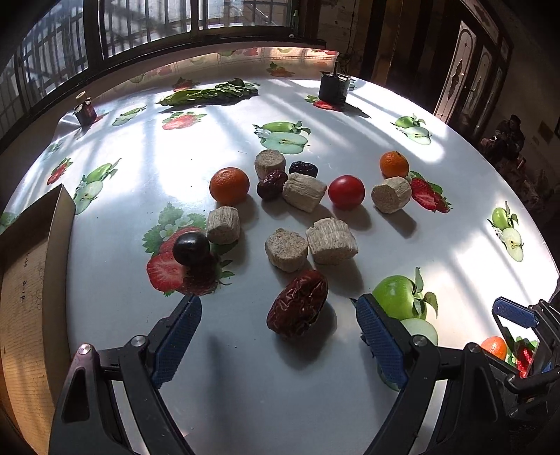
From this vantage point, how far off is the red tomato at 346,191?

164 mm

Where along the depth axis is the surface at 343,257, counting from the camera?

134 mm

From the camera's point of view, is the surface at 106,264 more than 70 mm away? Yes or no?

yes

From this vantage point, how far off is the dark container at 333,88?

318 mm

